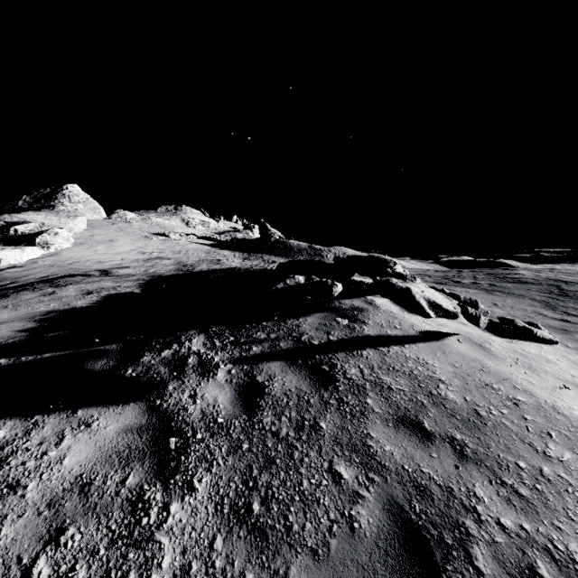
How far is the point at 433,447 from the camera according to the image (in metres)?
3.03

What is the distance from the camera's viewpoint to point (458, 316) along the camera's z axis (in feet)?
13.9

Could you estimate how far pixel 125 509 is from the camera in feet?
7.69

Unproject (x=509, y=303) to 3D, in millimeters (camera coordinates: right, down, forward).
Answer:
(7676, 518, 10047)

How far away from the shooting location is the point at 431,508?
8.11 feet

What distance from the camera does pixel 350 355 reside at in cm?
466

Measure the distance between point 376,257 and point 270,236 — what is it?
3565 cm

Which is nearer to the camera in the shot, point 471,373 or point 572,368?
point 471,373

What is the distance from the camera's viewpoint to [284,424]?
3344mm

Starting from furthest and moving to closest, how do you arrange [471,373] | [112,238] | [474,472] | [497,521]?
1. [112,238]
2. [471,373]
3. [474,472]
4. [497,521]

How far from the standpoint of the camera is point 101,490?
8.03 feet

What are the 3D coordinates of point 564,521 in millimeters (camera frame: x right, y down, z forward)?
(2258, 1903, 2365)

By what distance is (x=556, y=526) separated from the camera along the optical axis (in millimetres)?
2328

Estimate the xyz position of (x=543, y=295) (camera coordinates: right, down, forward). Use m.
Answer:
(10.17, 0.27, 11.56)

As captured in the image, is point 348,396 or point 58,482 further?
point 348,396

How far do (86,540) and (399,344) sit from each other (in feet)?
15.0

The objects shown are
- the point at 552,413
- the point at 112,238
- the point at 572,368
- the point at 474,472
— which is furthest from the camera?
the point at 112,238

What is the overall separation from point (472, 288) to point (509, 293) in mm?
1708

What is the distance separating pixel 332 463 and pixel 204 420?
4.92ft

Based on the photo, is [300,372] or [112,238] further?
[112,238]

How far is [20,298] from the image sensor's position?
26.1ft

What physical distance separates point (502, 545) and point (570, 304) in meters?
11.4

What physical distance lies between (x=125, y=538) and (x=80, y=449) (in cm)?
103
